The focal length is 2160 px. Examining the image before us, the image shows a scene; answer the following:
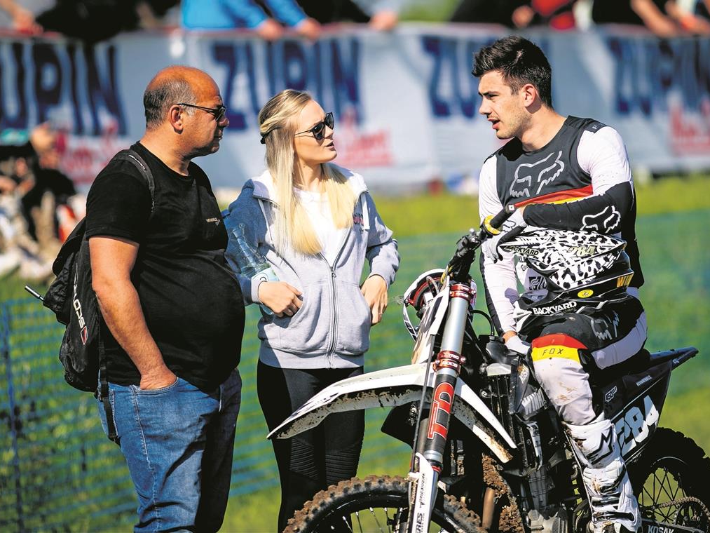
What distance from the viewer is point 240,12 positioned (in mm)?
18680

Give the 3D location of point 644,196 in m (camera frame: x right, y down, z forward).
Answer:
(3.39, -0.82, 25.26)

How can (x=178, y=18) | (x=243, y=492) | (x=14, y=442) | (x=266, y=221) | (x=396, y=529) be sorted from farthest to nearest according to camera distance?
(x=178, y=18) > (x=243, y=492) > (x=14, y=442) > (x=266, y=221) > (x=396, y=529)

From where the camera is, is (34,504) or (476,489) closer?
(476,489)

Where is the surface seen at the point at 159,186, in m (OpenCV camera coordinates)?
(-0.67, -0.28, 7.42)

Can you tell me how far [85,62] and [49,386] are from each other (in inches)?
195

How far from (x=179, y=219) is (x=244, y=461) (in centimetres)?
629

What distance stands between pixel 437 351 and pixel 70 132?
9120 mm

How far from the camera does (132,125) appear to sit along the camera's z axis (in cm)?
1692

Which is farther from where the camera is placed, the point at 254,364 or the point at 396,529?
the point at 254,364

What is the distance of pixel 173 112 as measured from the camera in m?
7.55

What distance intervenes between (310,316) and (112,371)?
121 centimetres

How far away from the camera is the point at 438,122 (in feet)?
69.5

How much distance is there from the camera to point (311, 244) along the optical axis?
8.56m

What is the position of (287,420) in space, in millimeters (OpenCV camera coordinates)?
(-236, 540, 7576)

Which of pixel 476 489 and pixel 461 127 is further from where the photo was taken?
pixel 461 127

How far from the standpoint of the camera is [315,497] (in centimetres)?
726

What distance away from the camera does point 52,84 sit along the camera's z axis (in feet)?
52.7

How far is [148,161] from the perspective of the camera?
24.5 ft

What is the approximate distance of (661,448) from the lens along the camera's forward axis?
8858 mm

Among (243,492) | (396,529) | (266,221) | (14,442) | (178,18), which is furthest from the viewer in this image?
(178,18)

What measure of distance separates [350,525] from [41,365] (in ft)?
16.1

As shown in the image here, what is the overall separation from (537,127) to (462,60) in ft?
44.2
